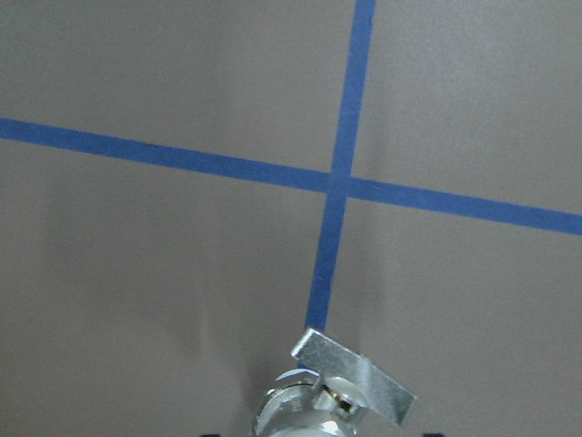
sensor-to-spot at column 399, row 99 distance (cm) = 21.0
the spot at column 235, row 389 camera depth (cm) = 20.6
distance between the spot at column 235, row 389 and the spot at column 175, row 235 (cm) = 8.1
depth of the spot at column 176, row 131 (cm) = 21.0
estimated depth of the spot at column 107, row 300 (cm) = 20.7
